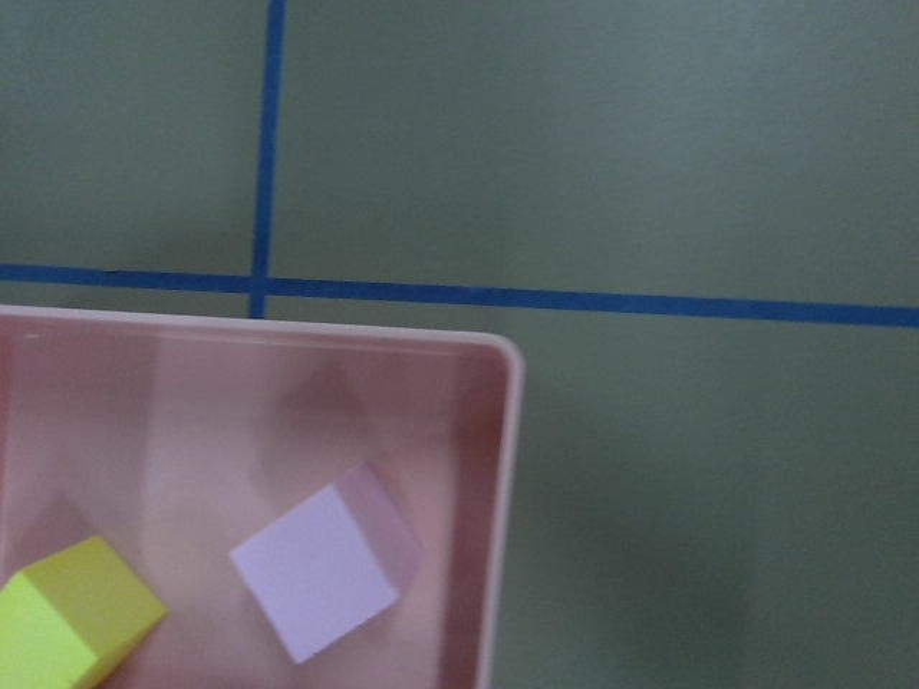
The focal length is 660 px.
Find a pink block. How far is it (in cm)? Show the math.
Location: (339, 559)
Edges: (262, 608), (401, 518)
Apparent size = √((401 - 262)² + (608 - 518)²) = 166 px
Physical size ≈ 8.2 cm
Depth = focal length × physical size / apparent size = 660 × 8.2 / 166 = 32.6 cm
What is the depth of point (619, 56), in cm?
35.6
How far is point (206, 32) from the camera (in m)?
0.390
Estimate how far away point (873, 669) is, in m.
0.339
